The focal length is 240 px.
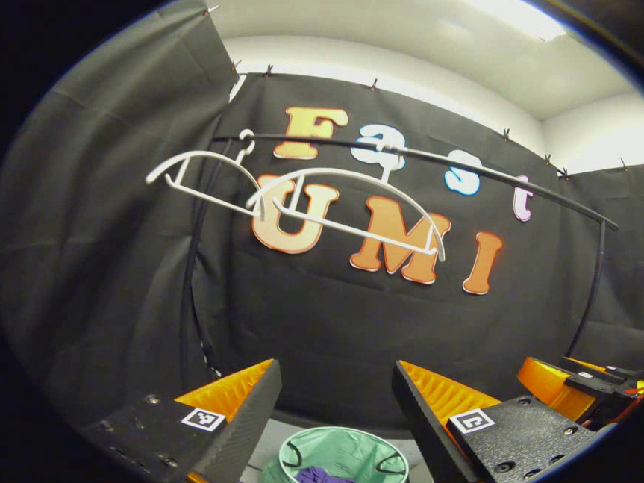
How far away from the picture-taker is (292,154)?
882 millimetres

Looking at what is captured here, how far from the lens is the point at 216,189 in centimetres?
89.0

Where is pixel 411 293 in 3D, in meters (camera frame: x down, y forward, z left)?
(0.230, 0.858, -0.345)

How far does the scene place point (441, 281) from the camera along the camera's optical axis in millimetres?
848

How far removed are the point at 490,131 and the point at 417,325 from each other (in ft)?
3.688

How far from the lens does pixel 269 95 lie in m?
0.875

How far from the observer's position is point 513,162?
842 mm

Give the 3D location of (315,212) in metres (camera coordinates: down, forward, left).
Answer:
(-0.123, 0.879, 0.026)

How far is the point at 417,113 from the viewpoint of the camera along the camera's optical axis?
2.856 feet

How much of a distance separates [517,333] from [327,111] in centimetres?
148.1

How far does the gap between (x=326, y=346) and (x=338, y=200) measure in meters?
0.650

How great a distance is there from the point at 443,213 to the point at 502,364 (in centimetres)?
94.5

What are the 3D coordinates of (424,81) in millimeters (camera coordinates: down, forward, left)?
(-1222, 1134, -640)

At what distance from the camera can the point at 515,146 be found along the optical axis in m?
0.842

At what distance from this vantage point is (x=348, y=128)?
2.889 ft

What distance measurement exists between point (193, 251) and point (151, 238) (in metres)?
0.396

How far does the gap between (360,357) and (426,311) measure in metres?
0.341

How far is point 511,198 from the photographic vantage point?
32.09 inches
